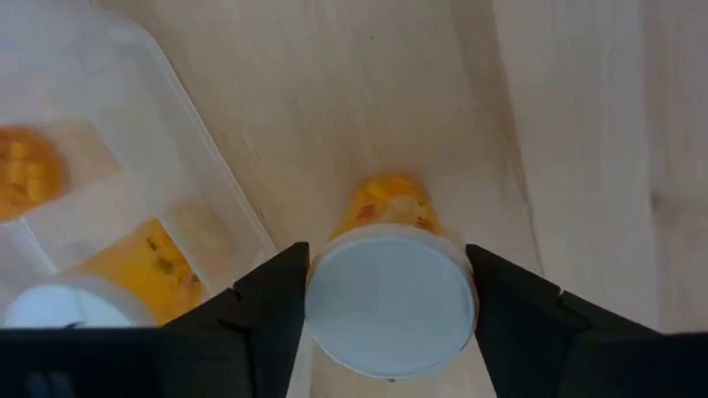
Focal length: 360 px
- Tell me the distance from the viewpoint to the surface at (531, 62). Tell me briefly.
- I'd estimate 13.3 cm.
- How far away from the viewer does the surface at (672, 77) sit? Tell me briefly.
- 13.1 cm, roughly.
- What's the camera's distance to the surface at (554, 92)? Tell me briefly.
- It's roughly 13.6 cm from the lens.
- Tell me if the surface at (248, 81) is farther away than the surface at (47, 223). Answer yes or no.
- No
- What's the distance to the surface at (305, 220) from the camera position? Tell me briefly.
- Roughly 16.6 cm from the viewpoint.
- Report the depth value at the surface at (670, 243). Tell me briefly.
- 15.8 cm from the camera.
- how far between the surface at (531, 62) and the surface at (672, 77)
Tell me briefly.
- Somewhere around 5.2 cm.
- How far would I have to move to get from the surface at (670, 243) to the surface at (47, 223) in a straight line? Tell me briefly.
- 29.5 cm or so.
